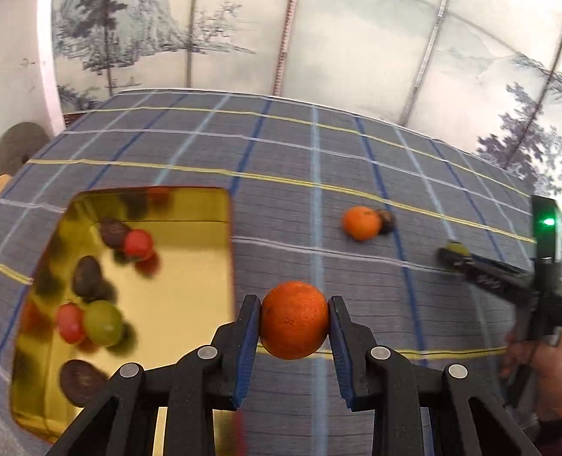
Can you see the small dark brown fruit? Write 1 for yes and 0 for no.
1

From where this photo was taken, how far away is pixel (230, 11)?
0.750 m

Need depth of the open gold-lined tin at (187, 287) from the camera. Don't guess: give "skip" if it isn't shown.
0.224 m

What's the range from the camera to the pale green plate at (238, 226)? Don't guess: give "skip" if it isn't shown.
skip

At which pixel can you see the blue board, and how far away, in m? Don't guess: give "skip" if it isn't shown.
skip

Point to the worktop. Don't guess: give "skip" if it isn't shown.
(376, 159)

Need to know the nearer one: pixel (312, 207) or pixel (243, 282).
pixel (243, 282)

